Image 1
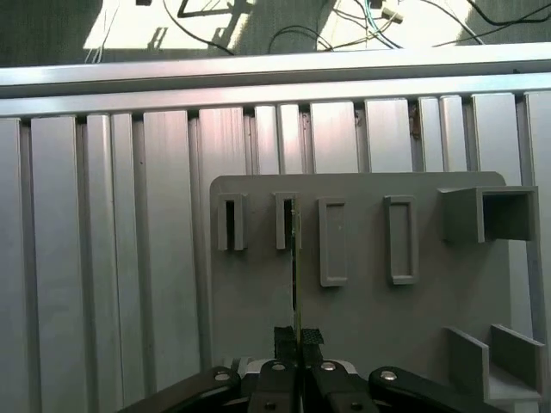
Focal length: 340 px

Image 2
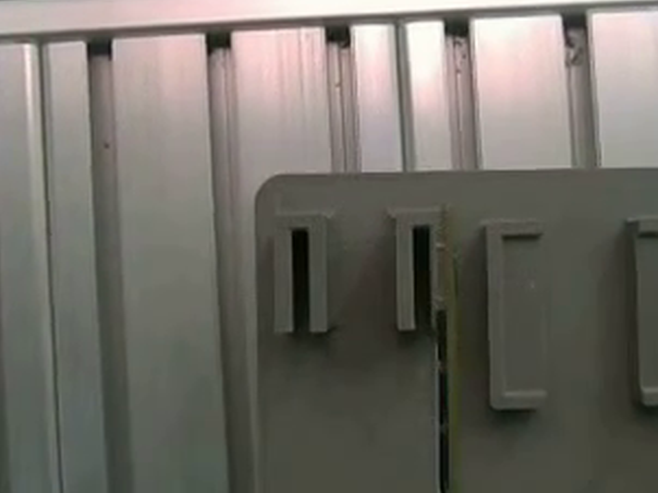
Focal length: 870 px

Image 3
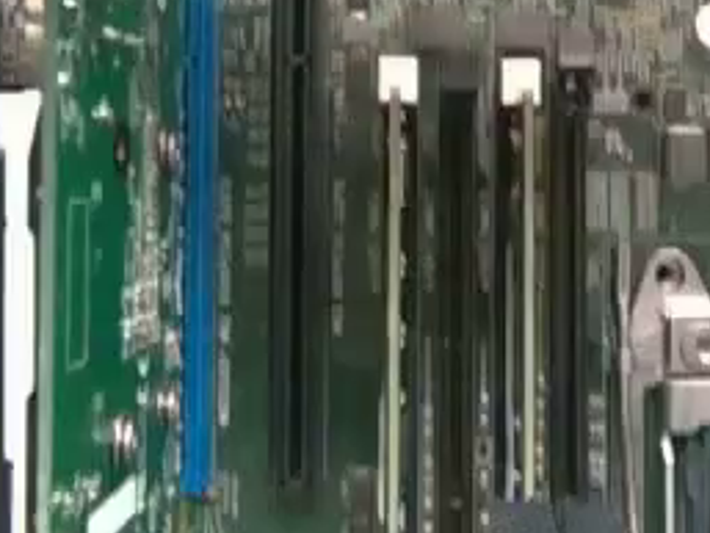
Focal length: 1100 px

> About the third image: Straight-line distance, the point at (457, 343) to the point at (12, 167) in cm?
9.1 centimeters.
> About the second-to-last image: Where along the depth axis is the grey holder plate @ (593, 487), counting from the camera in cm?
27.1 centimeters.
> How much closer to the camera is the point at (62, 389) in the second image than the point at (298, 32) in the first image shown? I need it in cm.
80.7 centimeters.
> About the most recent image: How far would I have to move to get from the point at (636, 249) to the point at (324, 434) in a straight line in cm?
6.6 centimeters.
